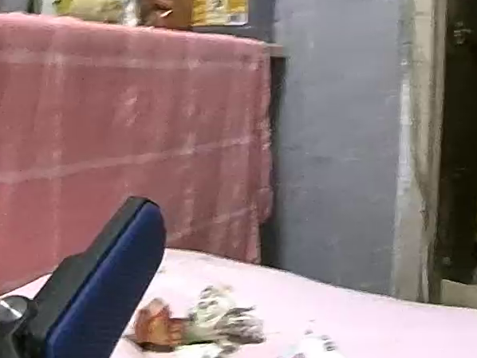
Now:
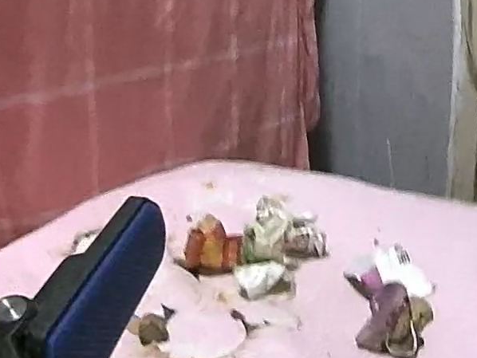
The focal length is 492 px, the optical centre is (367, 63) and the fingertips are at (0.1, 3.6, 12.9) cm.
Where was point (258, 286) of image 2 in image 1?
out of view
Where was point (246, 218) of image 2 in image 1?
[190, 304]
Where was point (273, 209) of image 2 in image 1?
[215, 297]
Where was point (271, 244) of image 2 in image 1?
[211, 328]
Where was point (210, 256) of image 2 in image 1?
[156, 335]
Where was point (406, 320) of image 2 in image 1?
out of view
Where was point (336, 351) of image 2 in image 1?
out of view
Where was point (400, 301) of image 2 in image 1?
out of view
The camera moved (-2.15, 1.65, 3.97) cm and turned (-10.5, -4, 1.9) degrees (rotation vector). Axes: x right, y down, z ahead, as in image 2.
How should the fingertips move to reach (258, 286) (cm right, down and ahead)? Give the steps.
Same point in image 1: out of view, so can't triangulate
Depth by eye ~ 25.9 cm
Right of the camera ~ -6.4 cm
Down from the camera ~ 13.0 cm
From the fingertips = (right, down, depth) - fingertips = (-6.4, 13.0, 25.9) - (0.1, 3.6, 12.9) = (-6.5, 9.4, 13.0) cm
Between the fingers? no
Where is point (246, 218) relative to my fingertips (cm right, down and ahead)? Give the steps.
Same point in image 1: (190, 304)
Lens distortion: too large to triangulate
Depth by eye ~ 36.4 cm
Right of the camera ~ -9.5 cm
Down from the camera ~ 12.2 cm
From the fingertips = (right, down, depth) - fingertips = (-9.5, 12.2, 36.4) - (0.1, 3.6, 12.9) = (-9.6, 8.6, 23.5) cm
Between the fingers? no
